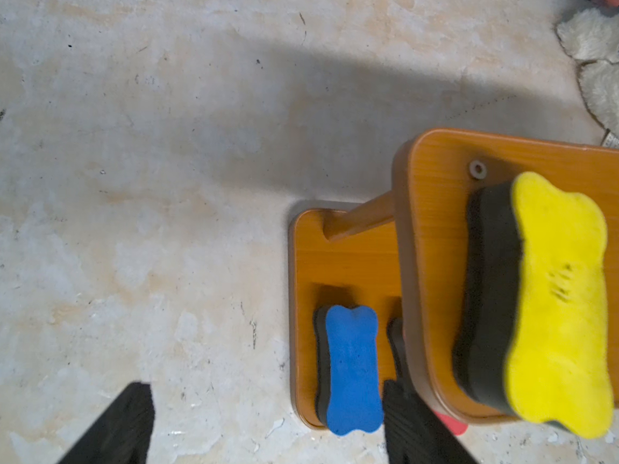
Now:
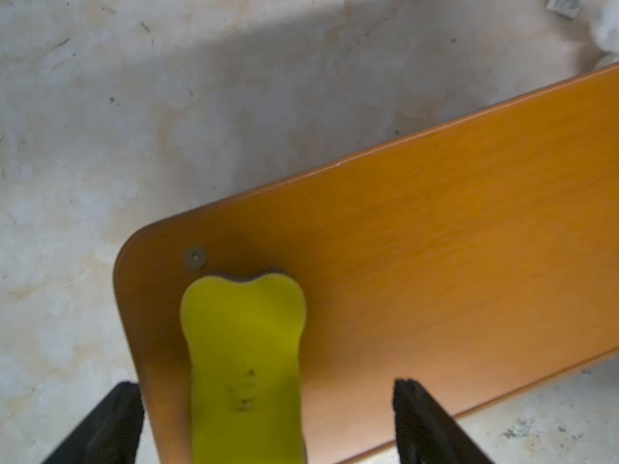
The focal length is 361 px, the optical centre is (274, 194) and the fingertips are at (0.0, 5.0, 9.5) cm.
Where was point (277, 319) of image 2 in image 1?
[587, 230]
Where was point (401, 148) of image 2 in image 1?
out of view
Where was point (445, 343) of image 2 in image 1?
out of view
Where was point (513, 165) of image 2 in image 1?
out of view
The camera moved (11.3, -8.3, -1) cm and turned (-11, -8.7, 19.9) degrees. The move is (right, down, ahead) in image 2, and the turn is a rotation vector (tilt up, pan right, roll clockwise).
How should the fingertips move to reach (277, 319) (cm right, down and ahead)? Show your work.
In image 1: (587, 230)
Lens distortion: small
Corrected for the turn = (587, 230) rotated by (11, 8.7, -19.9) degrees = (689, 20)
Parallax in x = 689 - 277 = 412 px
Pixels from centre = 689 - 274 = 415 px
Depth = (focal length * move right - pixels from centre * move ahead) / parallax = (361 * 11.3 - 415 * (-1)) / 412 = (4079.3 - (-415)) / 412 = 4494.3 / 412 = 10.9 cm
Right of the camera ≈ 0.1 cm
Down from the camera ≈ 3.5 cm
From the fingertips = (right, down, depth) - fingertips = (0.1, 3.5, 10.9) - (0.0, 5.0, 9.5) = (0.1, -1.5, 1.4) cm
Would the fingertips close on that exact spot? no
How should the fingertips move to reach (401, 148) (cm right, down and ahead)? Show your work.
In image 1: out of view, so can't triangulate
Depth ≈ 13.6 cm
Right of the camera = (x - centre x) * depth / focal length = (401 - 274) * 13.6 / 361 = 4.8 cm
Down from the camera = (y - centre y) * depth / focal length = (148 - 194) * 13.6 / 361 = -1.7 cm
From the fingertips = (right, down, depth) - fingertips = (4.8, -1.7, 13.6) - (0.0, 5.0, 9.5) = (4.8, -6.7, 4.1) cm
Would the fingertips close on that exact spot? no
